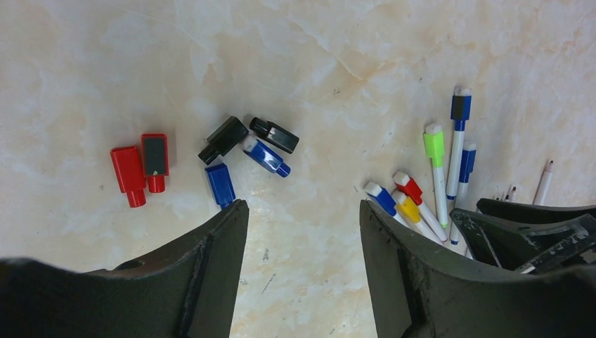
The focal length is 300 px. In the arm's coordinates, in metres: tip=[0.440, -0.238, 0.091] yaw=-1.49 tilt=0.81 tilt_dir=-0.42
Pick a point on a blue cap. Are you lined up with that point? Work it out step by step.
Blue cap: at (468, 153)
Going straight down, the gripper lands at: (256, 179)
Offset right in the image ≈ 0.214 m
Offset up in the image ≈ 0.008 m
Image right, in the arm's axes = (cos(yaw), sin(yaw)) = (cos(-1.49), sin(-1.49)) = (0.081, -0.997)
Image up, in the arm's axes = (-sin(yaw), cos(yaw)) = (0.997, 0.081)
Move = offset right × image right + offset up × image up = 0.214 × (0.081, -0.997) + 0.008 × (0.997, 0.081) = (0.025, -0.213) m
Target = tip + move = (0.440, -0.238) + (0.025, -0.213) = (0.465, -0.451) m
Length of the move = √(0.025² + (-0.213)²) = 0.214 m
Lined up (within 0.02 m)? 0.214 ≥ 0.02, so no
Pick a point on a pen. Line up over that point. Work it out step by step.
Pen: at (462, 93)
Going straight down, the gripper lands at: (256, 179)
Offset right in the image ≈ 0.196 m
Offset up in the image ≈ 0.065 m
Image right, in the arm's axes = (cos(yaw), sin(yaw)) = (cos(-1.49), sin(-1.49)) = (0.081, -0.997)
Image up, in the arm's axes = (-sin(yaw), cos(yaw)) = (0.997, 0.081)
Move = offset right × image right + offset up × image up = 0.196 × (0.081, -0.997) + 0.065 × (0.997, 0.081) = (0.081, -0.190) m
Target = tip + move = (0.440, -0.238) + (0.081, -0.190) = (0.521, -0.428) m
Length of the move = √(0.081² + (-0.190)²) = 0.207 m
Lined up before the move (within 0.02 m)? 0.207 ≥ 0.02, so no
